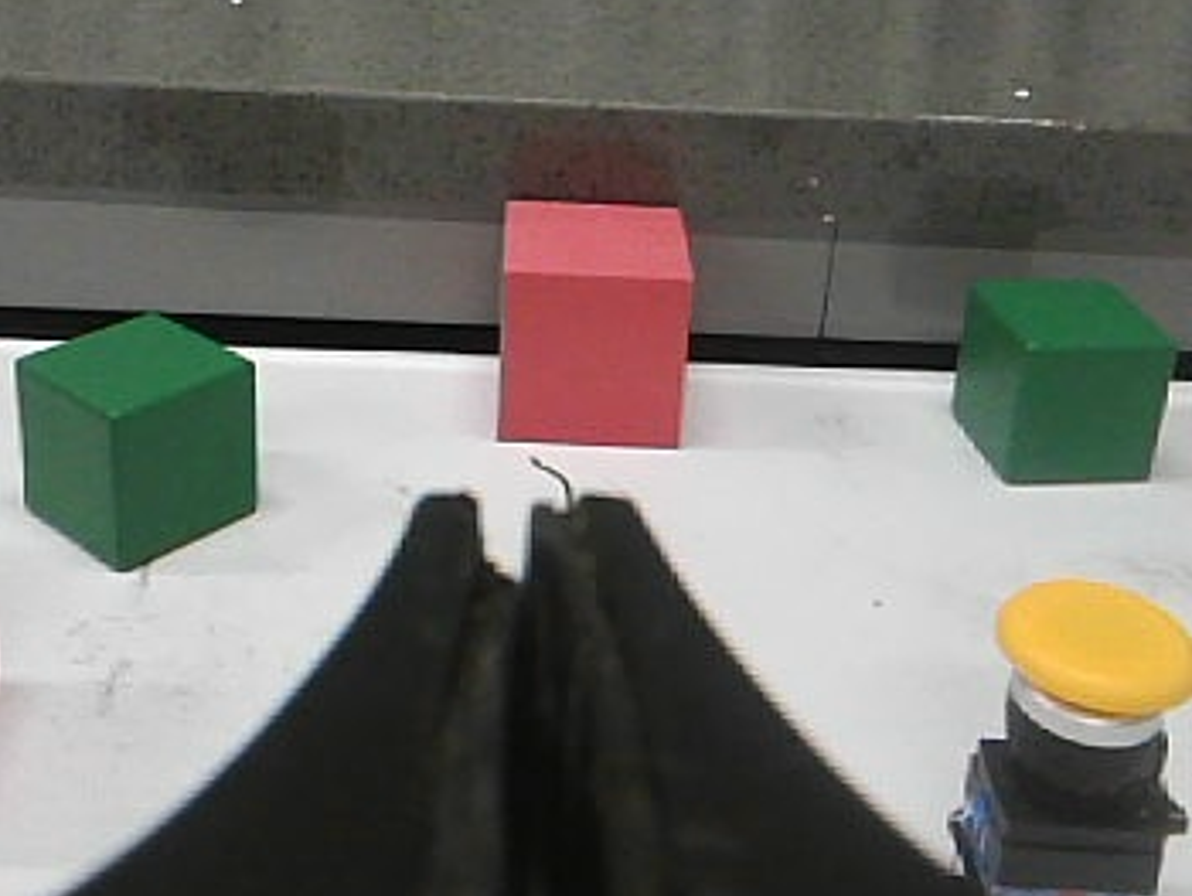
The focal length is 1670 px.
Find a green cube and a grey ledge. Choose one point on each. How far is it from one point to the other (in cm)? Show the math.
Green cube: pixel (137, 413), depth ~ 44.7 cm
Grey ledge: pixel (168, 39), depth ~ 60.6 cm
Difference across the image ~ 12.2 cm
Depth difference = 60.6 - 44.7 = 15.9 cm
Straight-line distance = sqrt(difference across the image**2 + depth difference**2) = sqrt(12.2**2 + 15.9**2) = 20.0 cm
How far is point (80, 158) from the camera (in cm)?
56.9
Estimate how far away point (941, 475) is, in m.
0.530
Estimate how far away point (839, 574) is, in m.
0.477
